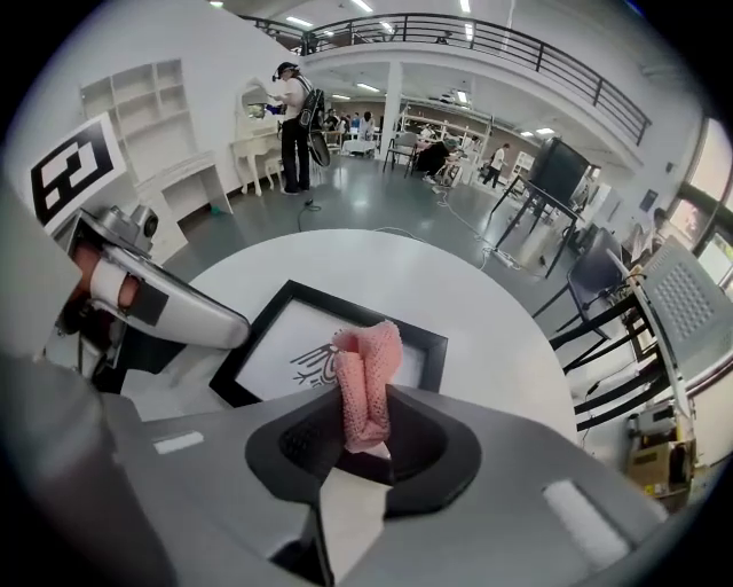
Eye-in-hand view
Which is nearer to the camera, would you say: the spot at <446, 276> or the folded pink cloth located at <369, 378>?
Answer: The folded pink cloth located at <369, 378>
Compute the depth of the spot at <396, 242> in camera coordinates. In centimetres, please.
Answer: 23.3 cm
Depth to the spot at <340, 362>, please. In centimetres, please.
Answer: 8.5 cm
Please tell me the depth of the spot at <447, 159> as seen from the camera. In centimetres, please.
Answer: 239.1 cm
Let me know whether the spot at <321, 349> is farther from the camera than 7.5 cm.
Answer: Yes
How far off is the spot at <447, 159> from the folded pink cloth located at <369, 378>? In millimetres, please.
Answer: 3650 mm
